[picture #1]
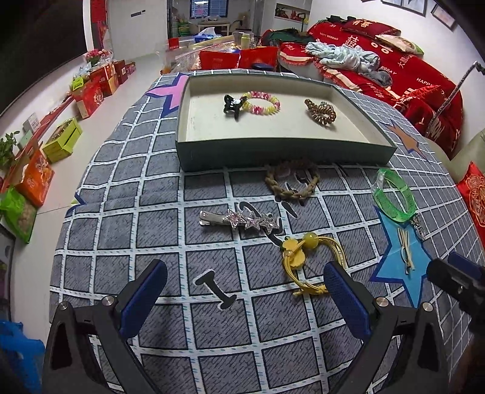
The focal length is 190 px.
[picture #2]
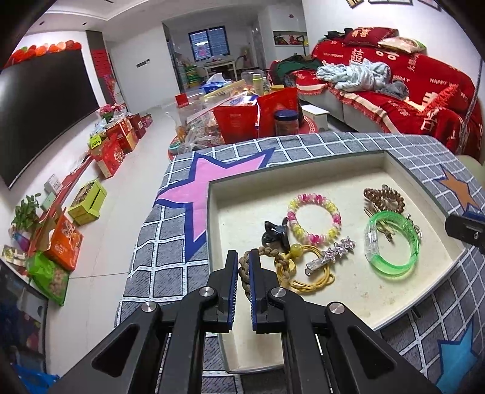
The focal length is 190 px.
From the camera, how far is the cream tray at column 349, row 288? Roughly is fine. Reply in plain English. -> Looks like 14 cm.
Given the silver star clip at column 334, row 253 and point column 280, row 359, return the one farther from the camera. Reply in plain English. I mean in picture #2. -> The silver star clip at column 334, row 253.
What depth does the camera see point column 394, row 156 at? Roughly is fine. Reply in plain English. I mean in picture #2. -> That's 22 cm.
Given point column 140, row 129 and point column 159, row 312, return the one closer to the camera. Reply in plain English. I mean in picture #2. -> That's point column 159, row 312.
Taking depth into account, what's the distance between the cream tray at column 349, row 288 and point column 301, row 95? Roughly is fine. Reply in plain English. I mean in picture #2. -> Estimated: 227 cm.
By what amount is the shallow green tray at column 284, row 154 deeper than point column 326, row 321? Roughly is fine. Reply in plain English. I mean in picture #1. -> It's 7 cm deeper.
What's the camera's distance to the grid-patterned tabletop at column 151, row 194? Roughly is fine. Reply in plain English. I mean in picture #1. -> It's about 16 cm away.
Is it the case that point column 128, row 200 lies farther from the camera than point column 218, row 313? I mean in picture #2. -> Yes.
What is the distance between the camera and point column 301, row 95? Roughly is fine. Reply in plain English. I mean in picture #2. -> Looks like 185 cm.
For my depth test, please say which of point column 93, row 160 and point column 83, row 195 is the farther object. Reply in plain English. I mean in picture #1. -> Point column 93, row 160.
